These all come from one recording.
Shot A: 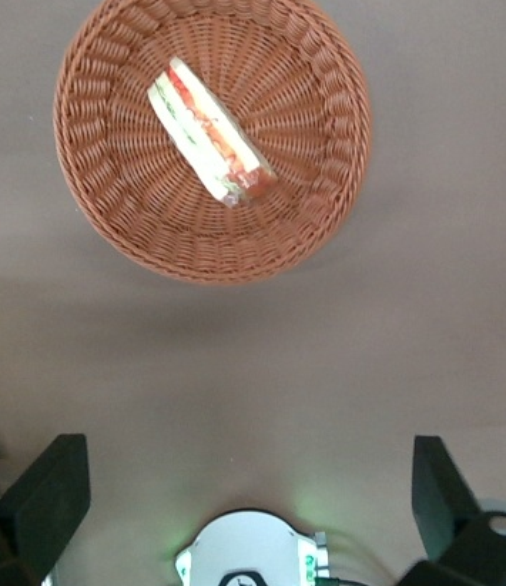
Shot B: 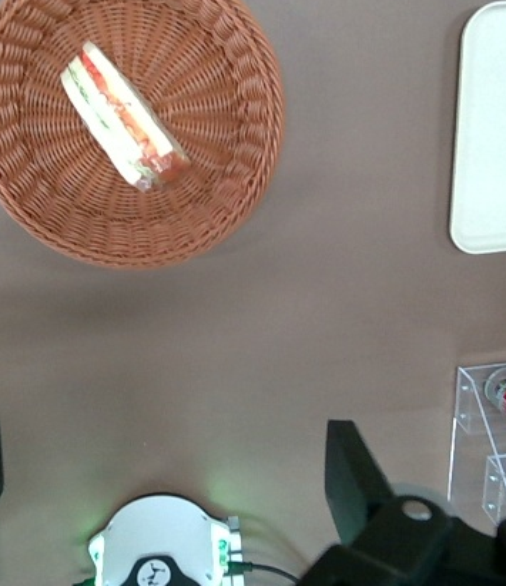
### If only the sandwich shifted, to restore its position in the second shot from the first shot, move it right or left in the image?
Left

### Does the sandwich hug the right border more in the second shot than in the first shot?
No

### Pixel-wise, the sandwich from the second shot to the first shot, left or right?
Right

